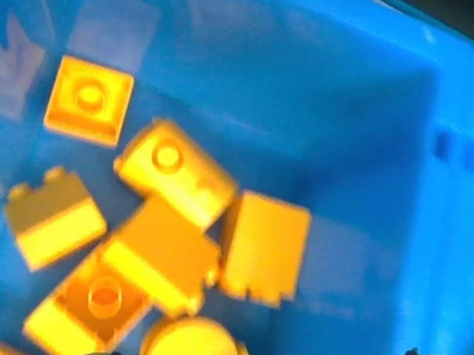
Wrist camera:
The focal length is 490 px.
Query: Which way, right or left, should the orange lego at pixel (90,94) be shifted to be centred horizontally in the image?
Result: Right.
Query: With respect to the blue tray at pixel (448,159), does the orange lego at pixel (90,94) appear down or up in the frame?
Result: Up.
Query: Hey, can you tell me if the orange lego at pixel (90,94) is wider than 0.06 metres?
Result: No.
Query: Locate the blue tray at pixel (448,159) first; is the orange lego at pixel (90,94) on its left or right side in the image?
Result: Left.
